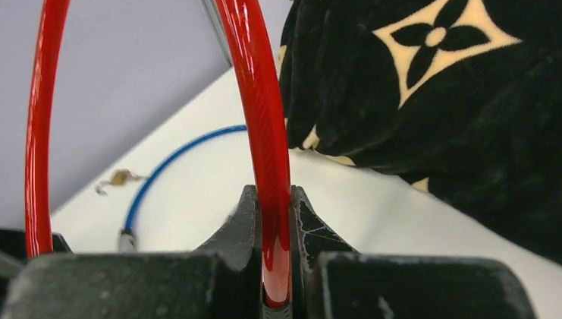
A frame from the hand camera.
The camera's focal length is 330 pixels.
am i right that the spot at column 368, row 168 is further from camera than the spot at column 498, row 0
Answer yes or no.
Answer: Yes.
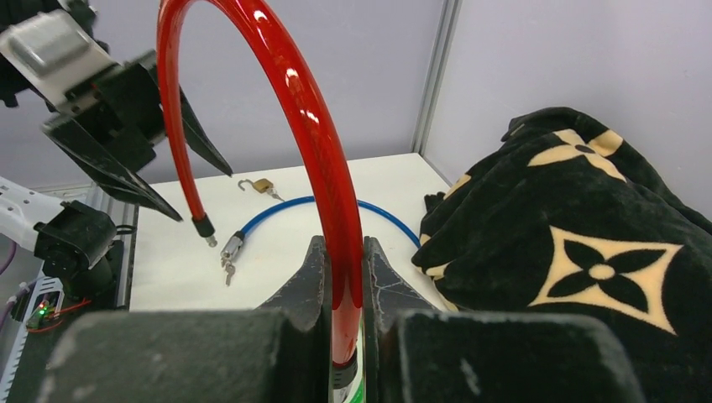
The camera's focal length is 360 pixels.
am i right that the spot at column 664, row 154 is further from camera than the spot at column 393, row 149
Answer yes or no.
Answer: No.
